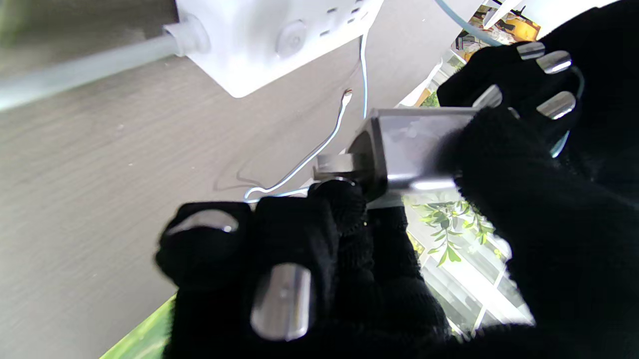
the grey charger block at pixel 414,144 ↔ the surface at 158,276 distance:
32.1 centimeters
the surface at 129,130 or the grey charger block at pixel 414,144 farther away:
The surface at 129,130
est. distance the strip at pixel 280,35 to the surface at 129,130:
8.6 centimeters
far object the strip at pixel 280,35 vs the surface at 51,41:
The strip at pixel 280,35
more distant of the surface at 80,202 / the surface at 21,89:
The surface at 80,202
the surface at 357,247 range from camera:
10.0 centimeters
